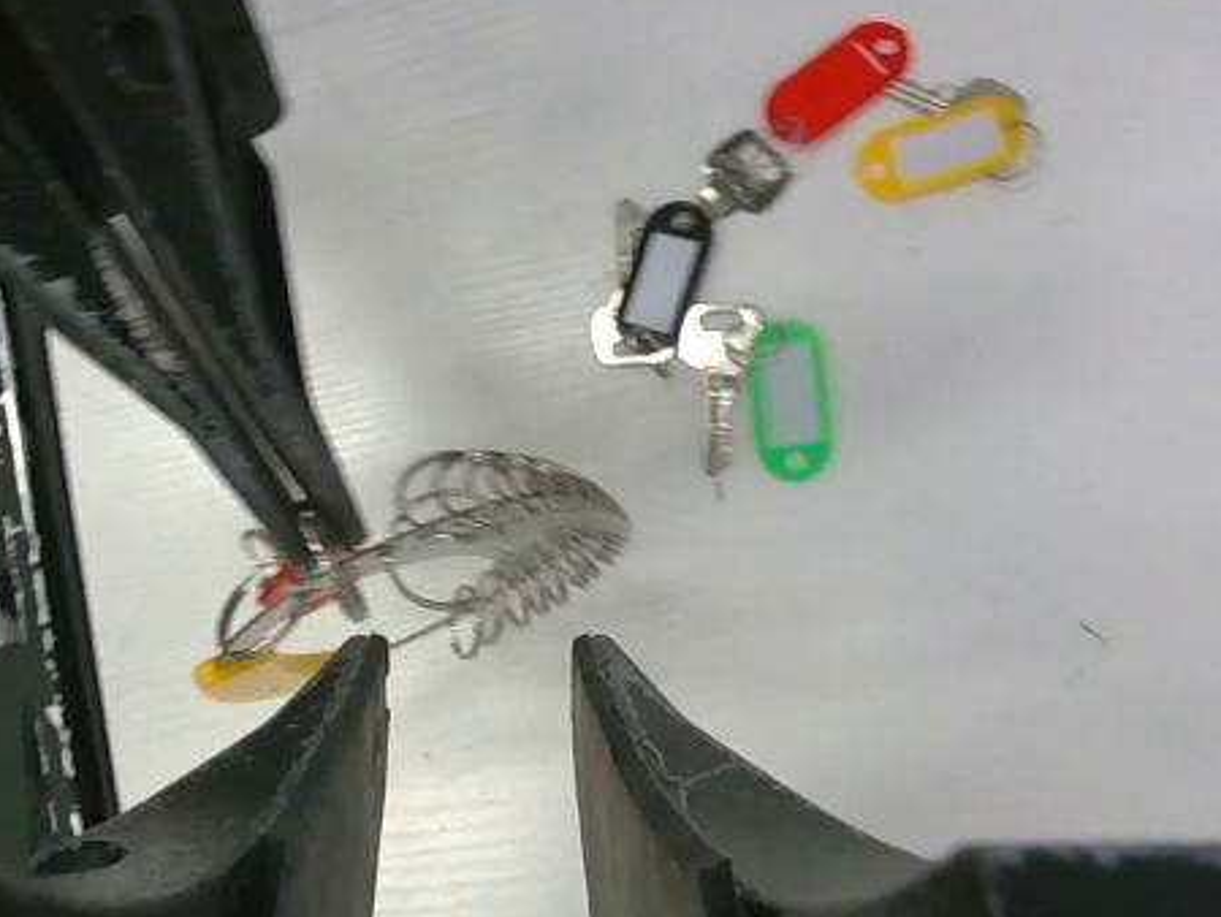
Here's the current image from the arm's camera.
How wide do my fingers need to spread to hold the red tag at pixel (853, 71)? A rough figure will do.
Answer:
0.02 m.
To grasp the yellow tag at pixel (932, 153), what opening width is needed? A rough figure will do.
Answer:
0.02 m.
Width of the green tag at pixel (785, 375) please. A rough figure will do.
Answer:
0.02 m.
The silver key at pixel (744, 172) width? A rough figure will do.
Answer:
0.03 m.
